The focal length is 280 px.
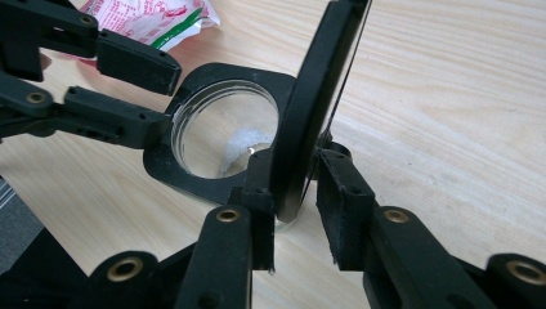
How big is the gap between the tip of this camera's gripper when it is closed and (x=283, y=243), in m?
0.095

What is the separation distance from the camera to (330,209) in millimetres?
86

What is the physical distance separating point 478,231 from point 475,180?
32 mm

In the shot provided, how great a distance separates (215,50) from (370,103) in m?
0.160

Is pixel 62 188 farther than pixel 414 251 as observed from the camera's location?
Yes

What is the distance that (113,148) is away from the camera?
257 millimetres

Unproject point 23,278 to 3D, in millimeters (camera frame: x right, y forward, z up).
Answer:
(-263, 294, -131)

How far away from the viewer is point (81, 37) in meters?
0.136

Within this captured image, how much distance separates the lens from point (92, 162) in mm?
257

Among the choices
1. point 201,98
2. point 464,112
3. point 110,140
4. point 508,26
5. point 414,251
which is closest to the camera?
point 414,251

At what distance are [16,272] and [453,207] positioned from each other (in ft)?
1.392

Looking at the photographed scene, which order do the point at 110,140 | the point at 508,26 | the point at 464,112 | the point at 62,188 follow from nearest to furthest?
the point at 110,140 → the point at 464,112 → the point at 508,26 → the point at 62,188

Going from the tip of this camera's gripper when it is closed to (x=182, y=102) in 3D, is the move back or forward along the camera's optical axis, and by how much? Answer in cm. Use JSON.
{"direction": "forward", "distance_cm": 3.9}

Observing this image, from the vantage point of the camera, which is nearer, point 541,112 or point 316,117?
point 316,117

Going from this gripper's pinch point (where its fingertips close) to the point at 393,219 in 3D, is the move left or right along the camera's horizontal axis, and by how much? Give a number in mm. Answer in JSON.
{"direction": "right", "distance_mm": 22}

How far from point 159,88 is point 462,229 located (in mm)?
198

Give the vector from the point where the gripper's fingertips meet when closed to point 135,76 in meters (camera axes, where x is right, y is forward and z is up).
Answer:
(-0.080, 0.032, 0.049)

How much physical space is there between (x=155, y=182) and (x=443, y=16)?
0.927 ft

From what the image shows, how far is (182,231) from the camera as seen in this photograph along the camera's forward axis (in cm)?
21.1

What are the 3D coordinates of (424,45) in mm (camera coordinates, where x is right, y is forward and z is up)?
(126, 230, 91)

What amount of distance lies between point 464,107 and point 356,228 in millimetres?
180

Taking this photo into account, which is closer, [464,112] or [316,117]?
[316,117]

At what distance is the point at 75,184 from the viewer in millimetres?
250

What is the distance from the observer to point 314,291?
6.92 inches

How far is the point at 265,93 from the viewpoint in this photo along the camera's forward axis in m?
0.136

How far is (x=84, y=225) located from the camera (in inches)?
9.12

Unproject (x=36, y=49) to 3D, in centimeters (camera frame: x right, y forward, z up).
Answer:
(-11.7, 13.8, 5.3)
